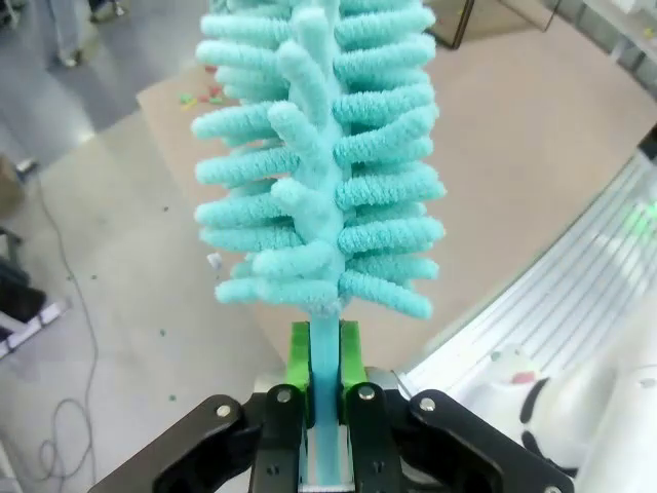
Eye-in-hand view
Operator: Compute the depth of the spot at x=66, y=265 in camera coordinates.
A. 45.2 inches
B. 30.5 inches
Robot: A.
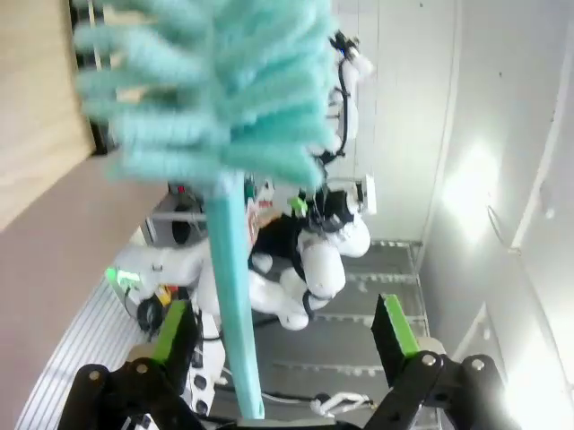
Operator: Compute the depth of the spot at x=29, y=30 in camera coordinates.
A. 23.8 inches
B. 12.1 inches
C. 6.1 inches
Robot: C.
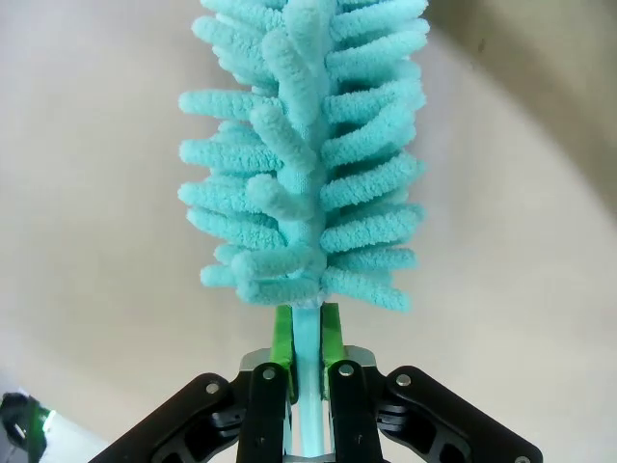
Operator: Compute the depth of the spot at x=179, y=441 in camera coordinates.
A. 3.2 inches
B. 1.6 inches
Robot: A.
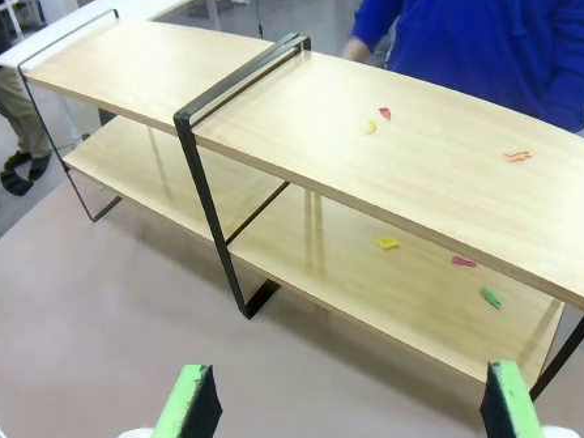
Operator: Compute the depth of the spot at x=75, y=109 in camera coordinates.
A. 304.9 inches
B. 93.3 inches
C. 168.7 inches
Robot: B.
